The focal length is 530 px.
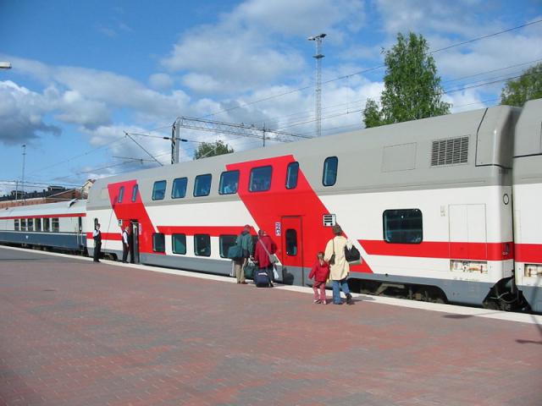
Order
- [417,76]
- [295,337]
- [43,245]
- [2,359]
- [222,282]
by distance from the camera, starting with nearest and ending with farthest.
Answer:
[2,359]
[295,337]
[222,282]
[417,76]
[43,245]

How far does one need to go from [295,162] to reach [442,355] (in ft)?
26.7

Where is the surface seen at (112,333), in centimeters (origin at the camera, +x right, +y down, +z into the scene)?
(-252, 208, 834)

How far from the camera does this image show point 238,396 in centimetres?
545

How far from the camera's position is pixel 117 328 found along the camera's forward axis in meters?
8.73

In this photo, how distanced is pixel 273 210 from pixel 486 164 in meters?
6.40

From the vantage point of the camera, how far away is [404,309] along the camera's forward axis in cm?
1031

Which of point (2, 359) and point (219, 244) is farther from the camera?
point (219, 244)

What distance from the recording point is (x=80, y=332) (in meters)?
8.38

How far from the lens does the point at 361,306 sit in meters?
10.7

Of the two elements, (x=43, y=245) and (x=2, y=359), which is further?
(x=43, y=245)

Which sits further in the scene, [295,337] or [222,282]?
[222,282]

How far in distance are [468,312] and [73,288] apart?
9.80 m

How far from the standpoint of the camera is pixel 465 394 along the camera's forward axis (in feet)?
17.9

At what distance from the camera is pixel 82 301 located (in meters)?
11.6

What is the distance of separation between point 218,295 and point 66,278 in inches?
248

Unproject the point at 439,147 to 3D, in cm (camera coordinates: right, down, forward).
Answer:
(350, -115, 1093)

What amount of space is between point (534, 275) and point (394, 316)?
2.64 meters

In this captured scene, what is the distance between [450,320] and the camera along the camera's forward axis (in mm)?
9086

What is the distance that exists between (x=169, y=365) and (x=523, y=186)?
283 inches

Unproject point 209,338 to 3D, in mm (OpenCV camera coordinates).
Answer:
(-938, 2076, 8023)

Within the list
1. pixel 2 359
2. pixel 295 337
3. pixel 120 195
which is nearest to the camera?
pixel 2 359

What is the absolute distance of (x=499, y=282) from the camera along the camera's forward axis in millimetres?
9883
